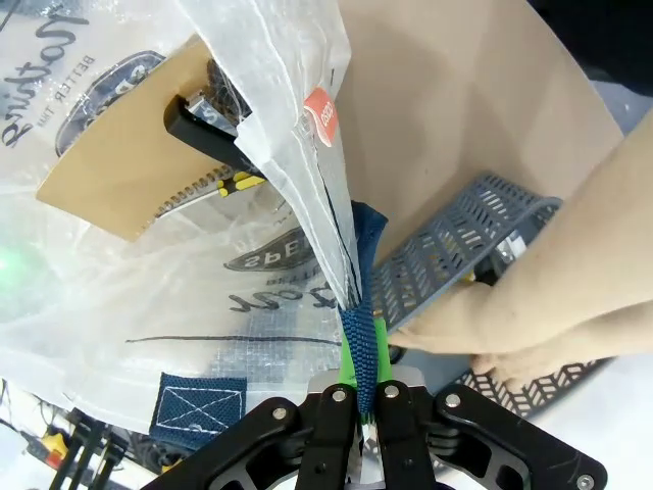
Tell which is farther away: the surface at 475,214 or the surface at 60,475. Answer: The surface at 60,475.
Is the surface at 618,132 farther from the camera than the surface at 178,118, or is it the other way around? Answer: The surface at 618,132.
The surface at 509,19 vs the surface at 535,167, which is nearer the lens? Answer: The surface at 509,19.
